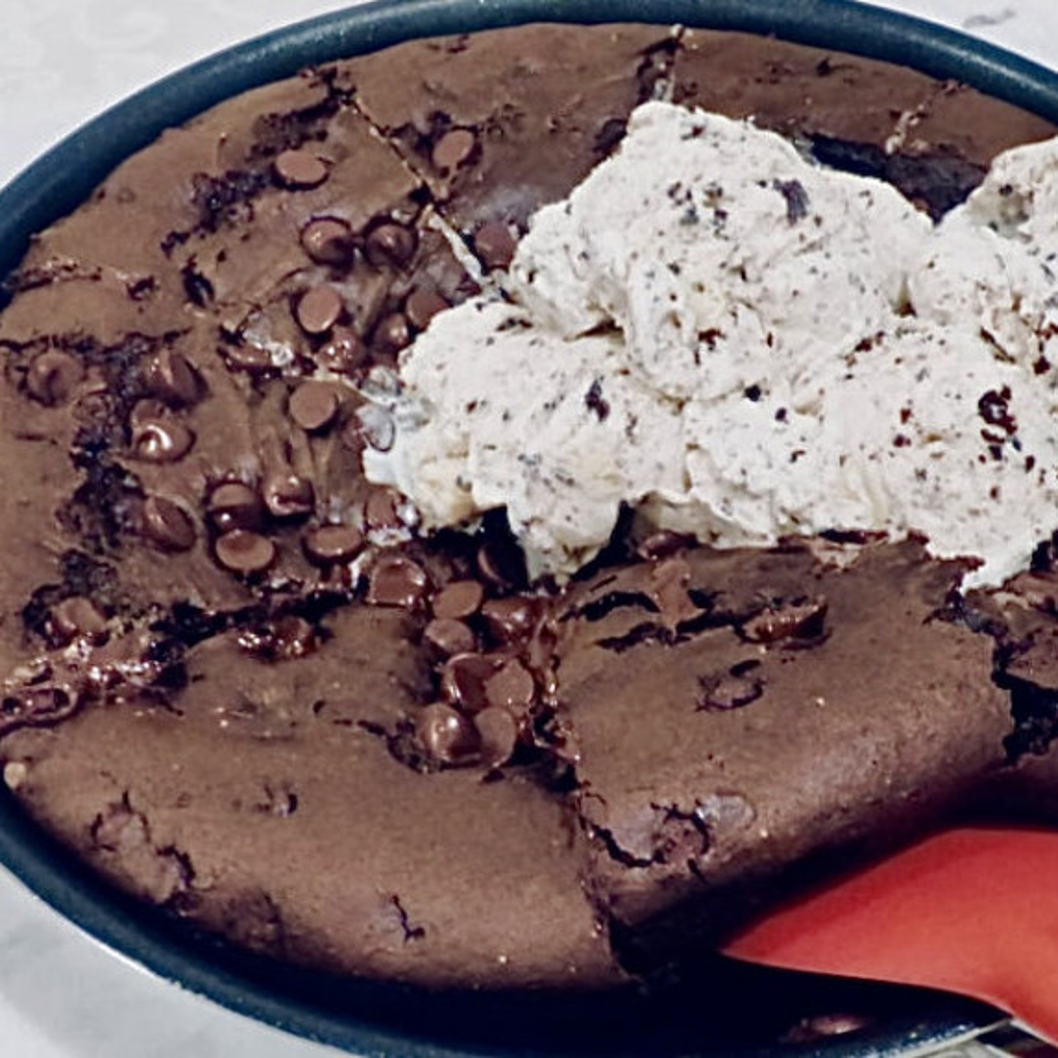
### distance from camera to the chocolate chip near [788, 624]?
Approx. 47.9 cm.

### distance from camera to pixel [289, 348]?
Approx. 56.2 cm.

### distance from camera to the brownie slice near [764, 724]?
Approx. 46.8 cm.

